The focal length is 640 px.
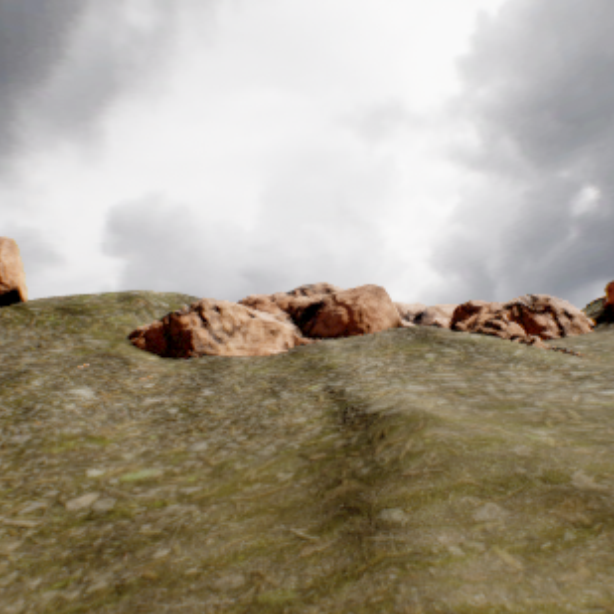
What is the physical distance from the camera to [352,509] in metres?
19.2

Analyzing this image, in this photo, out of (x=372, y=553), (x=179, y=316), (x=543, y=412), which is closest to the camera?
(x=372, y=553)

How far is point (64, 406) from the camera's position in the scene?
40918mm

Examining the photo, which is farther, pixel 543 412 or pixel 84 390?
pixel 84 390

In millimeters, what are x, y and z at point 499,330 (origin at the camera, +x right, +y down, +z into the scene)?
(15210, 1910, 48473)

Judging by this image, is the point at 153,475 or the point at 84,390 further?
the point at 84,390

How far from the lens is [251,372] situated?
46.8 meters

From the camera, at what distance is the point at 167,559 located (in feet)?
65.5

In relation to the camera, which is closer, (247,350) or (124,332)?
(247,350)

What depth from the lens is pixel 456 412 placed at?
2714 cm

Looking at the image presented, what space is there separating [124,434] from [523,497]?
2416 centimetres

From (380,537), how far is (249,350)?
3982 cm

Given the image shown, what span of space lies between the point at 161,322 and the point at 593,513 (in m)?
50.3

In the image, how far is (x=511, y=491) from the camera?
18.5 m

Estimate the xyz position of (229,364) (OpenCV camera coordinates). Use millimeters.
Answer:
(-5813, 4525, 50912)

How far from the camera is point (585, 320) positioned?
56.1 metres

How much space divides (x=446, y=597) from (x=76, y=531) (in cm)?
1568

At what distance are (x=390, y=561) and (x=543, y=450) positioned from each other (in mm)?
8173

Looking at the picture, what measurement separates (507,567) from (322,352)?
35.1 metres

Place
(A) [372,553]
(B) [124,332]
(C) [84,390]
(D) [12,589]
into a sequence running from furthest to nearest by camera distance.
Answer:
(B) [124,332] > (C) [84,390] > (D) [12,589] > (A) [372,553]

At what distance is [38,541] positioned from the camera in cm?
2406

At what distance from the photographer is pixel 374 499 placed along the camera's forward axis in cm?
1960

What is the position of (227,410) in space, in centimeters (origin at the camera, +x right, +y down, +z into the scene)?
(-442, 601, 3783)
